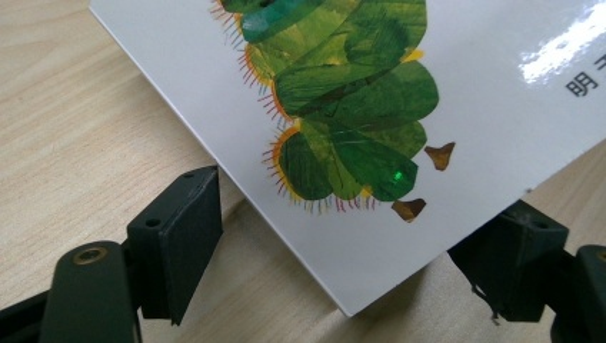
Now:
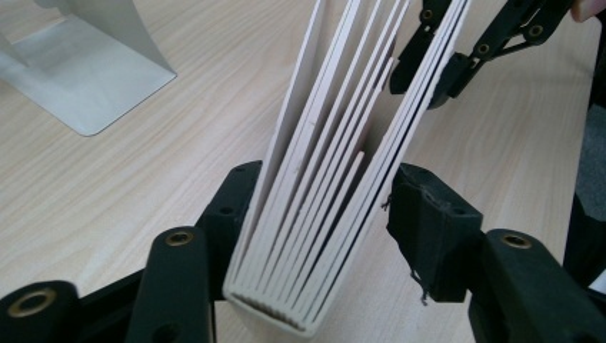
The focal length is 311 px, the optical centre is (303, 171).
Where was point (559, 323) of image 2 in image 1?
on the gripper
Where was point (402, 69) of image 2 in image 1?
moved
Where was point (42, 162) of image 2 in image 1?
out of view
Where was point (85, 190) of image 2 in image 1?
out of view
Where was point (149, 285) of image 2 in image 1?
on the gripper
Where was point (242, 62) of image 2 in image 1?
out of view
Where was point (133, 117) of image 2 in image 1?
out of view
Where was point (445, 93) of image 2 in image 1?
moved
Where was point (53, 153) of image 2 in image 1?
out of view
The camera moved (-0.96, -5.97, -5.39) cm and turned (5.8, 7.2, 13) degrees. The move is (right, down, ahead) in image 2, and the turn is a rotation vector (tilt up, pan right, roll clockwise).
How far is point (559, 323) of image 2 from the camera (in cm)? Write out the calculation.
Same point in image 1: it moves with the camera, so can't triangulate
Depth by eye ≈ 4.7 cm
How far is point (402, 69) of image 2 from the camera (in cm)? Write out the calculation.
Same point in image 1: it moved, so can't triangulate
Depth by eye ≈ 19.5 cm
